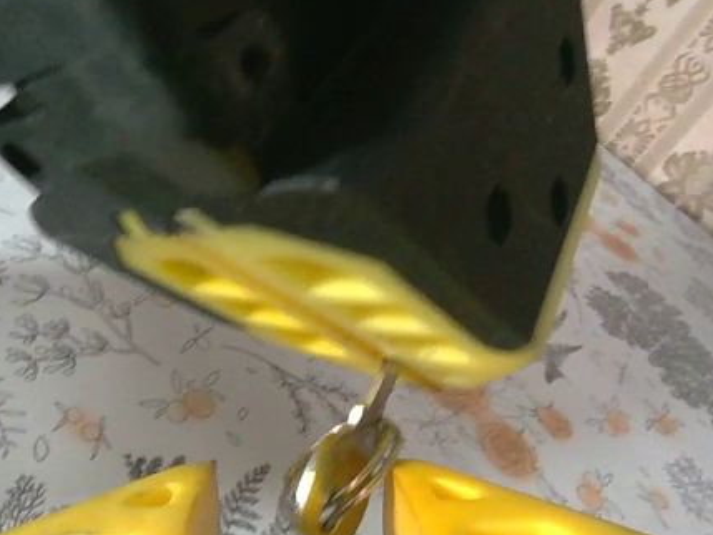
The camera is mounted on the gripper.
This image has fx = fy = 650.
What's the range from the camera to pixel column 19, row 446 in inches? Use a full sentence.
Pixel column 19, row 446 has a depth from the camera of 8.3in.
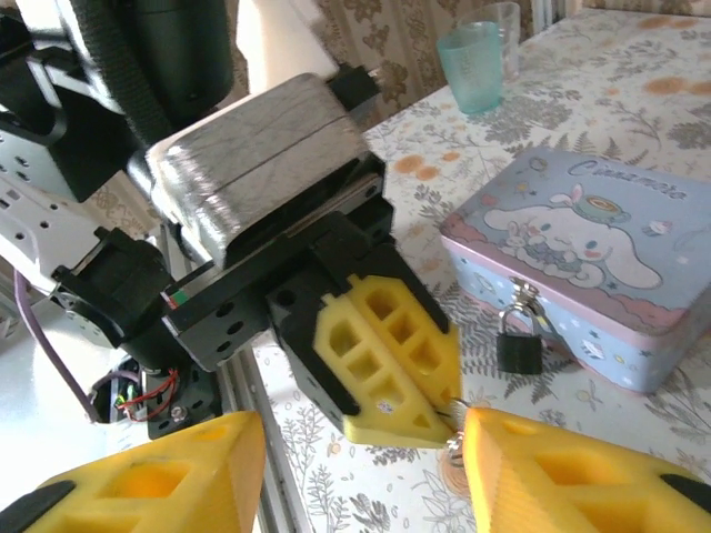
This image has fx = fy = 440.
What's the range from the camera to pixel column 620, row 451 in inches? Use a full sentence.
Pixel column 620, row 451 has a depth from the camera of 2.8in.
